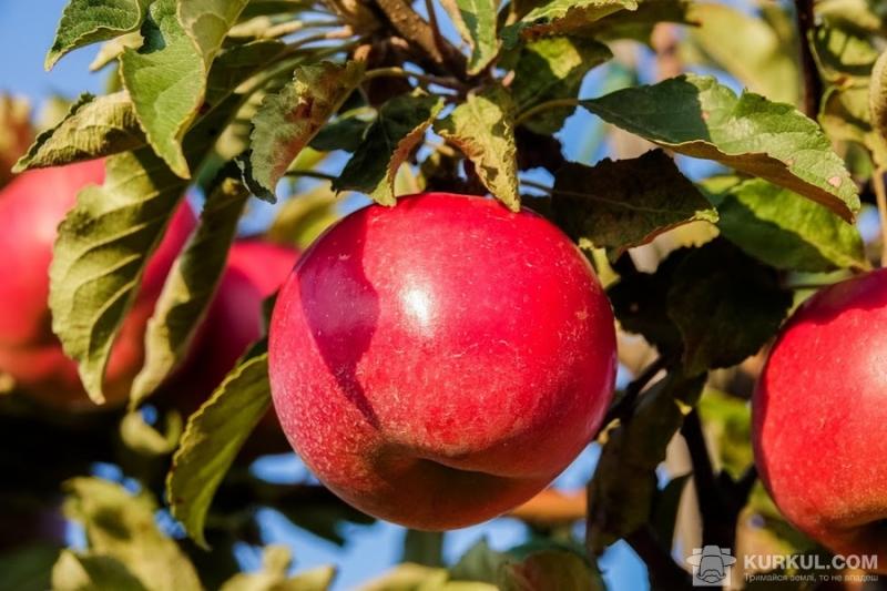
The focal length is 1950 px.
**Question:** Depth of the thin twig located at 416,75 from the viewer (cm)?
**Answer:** About 44.7 cm

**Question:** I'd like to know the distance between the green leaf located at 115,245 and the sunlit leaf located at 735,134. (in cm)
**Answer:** About 15.0 cm

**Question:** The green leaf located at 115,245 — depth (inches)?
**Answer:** About 18.4 in

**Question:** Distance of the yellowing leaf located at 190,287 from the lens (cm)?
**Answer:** About 48.5 cm

